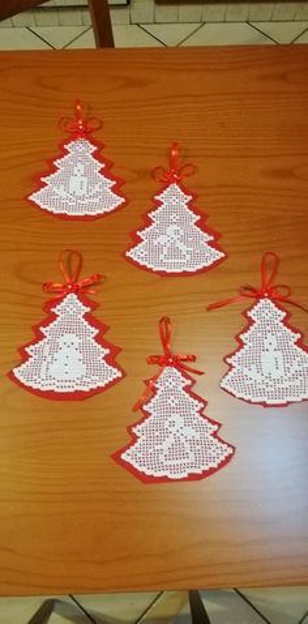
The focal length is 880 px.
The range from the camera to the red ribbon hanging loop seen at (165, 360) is 112.5 cm.
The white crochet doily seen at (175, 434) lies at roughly 108.5 cm from the camera.
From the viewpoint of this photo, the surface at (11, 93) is 134.9 cm away.
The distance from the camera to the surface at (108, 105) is 134.8 cm.
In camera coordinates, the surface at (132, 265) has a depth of 119.9 cm.
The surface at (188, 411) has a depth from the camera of 109.7 cm.
